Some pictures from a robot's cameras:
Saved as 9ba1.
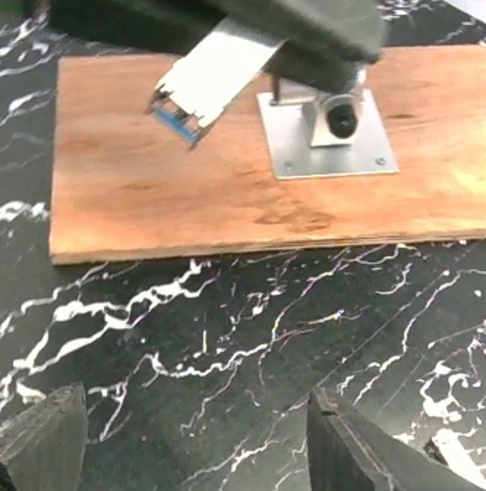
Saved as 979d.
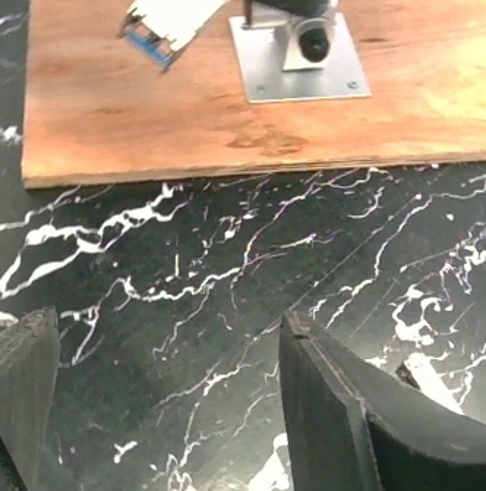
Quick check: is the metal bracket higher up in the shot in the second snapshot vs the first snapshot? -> Yes.
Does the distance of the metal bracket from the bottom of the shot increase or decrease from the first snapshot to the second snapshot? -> Increase.
